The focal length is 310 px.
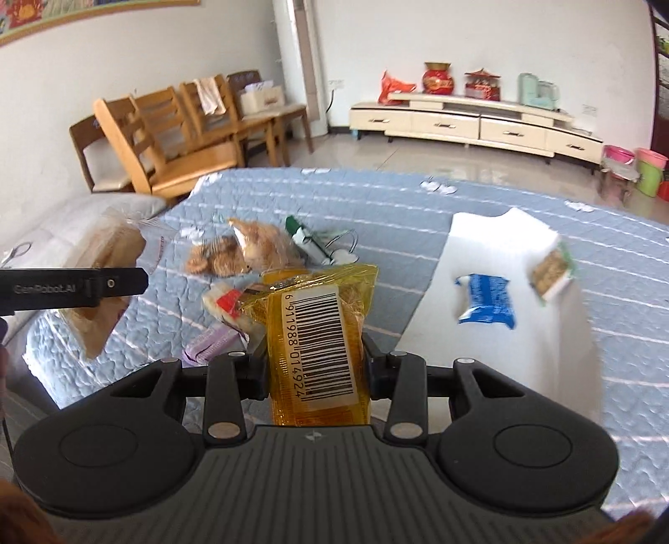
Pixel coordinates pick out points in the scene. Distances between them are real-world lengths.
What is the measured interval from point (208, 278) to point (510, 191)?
0.486 m

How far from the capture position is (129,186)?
4.076 ft

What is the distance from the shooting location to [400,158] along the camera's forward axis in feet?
6.722

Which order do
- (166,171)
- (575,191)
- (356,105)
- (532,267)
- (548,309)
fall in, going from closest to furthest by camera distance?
(548,309)
(532,267)
(166,171)
(575,191)
(356,105)

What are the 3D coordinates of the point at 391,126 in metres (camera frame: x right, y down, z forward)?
(0.544, -1.141, 2.259)

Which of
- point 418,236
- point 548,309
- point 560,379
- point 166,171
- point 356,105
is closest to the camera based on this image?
point 560,379

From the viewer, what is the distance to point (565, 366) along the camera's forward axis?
0.187 metres

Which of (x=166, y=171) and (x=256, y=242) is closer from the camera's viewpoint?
(x=256, y=242)

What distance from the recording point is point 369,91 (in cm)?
237.2

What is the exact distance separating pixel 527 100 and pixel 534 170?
22.05 inches

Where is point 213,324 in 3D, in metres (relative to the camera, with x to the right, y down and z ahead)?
(-0.110, 0.055, 0.294)

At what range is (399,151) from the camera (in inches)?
85.68

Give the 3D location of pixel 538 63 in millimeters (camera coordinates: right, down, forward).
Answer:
(1580, -1516, 1486)

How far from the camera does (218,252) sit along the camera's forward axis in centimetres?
36.4

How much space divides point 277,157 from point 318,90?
0.902 m

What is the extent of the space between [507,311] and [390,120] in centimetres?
237.5

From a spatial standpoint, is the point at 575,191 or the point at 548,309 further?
the point at 575,191

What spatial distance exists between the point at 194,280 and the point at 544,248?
424 millimetres

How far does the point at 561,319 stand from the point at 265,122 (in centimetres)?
210.4

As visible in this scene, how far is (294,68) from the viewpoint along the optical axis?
89.70 inches

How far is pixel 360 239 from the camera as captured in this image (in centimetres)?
38.2

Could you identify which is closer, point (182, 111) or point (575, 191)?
point (575, 191)

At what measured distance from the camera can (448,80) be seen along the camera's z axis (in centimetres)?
190.7
